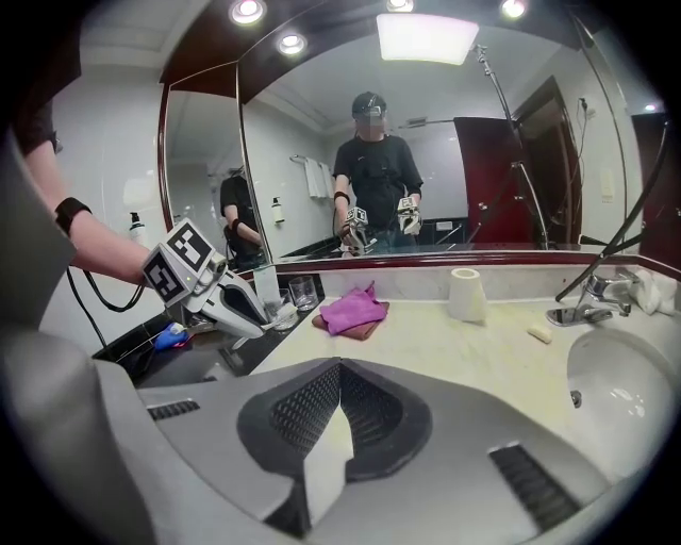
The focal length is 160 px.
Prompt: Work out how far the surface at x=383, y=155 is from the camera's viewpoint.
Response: 83.4cm

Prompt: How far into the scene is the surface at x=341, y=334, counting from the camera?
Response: 35.3cm

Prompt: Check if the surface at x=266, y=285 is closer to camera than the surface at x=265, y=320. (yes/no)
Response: no

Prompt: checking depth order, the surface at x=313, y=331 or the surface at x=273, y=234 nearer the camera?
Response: the surface at x=313, y=331

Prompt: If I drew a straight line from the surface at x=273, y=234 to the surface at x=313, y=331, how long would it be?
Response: 82.9cm

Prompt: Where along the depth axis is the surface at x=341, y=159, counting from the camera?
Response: 92.1cm

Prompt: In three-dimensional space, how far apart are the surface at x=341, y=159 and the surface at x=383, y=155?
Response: 27.9cm

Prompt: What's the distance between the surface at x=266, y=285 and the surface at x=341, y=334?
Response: 35.3cm

